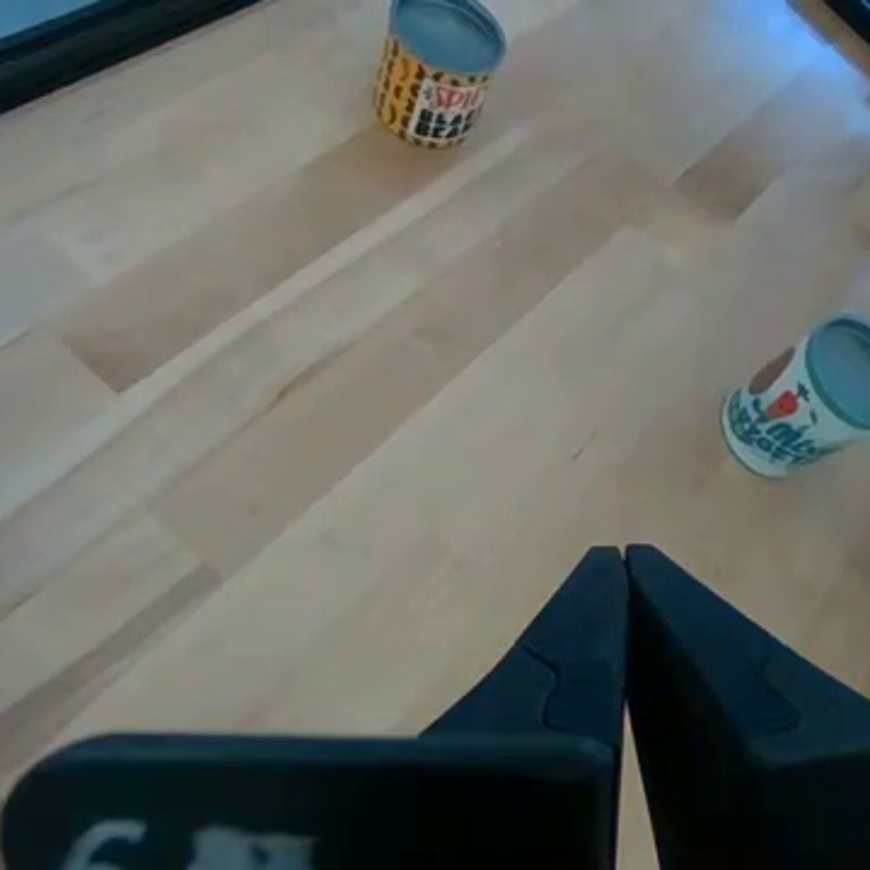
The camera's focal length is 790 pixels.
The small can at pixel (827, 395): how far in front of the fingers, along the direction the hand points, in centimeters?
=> 29 centimeters.
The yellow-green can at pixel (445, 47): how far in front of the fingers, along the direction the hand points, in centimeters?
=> 37 centimeters.
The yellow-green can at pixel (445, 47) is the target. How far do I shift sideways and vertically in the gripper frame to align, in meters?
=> Left 0.06 meters, up 0.11 meters.
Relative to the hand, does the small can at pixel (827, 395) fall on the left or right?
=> Right.
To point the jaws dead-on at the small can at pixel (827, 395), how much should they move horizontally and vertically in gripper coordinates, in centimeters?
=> Right 14 centimeters, down 6 centimeters.
